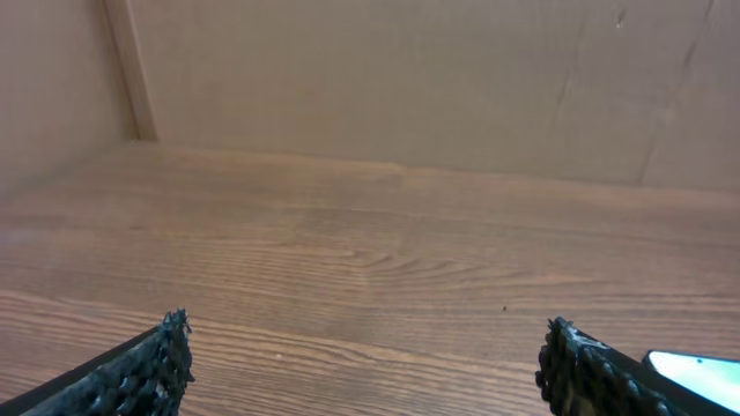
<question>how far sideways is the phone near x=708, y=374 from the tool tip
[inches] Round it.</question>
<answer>right: 10 inches</answer>
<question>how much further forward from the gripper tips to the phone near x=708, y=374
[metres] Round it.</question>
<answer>~0.12 metres</answer>
